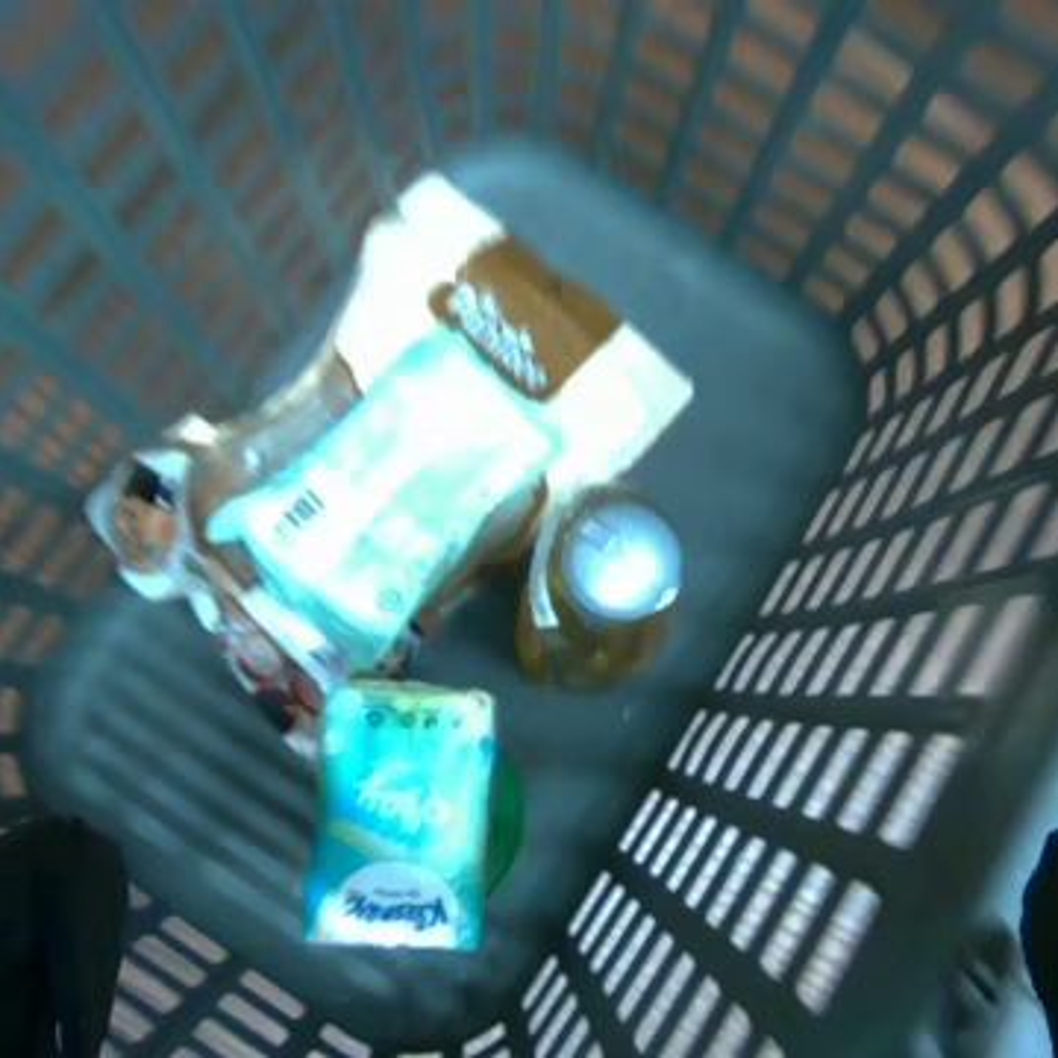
Is the breadth of the small green pack smaller than 100 mm?
yes
How much distance lies between the grey basket at pixel (1003,442) and the small green pack at pixel (407,853), point to point? No need to be exact.
209 mm
Measure longest side of the small green pack. No need to be exact.
76 mm
How far is the small green pack from me, looking through this camera? No need to be exact.
276 mm
Of the pale bag and the little jar, which one is farther from the camera?
the pale bag
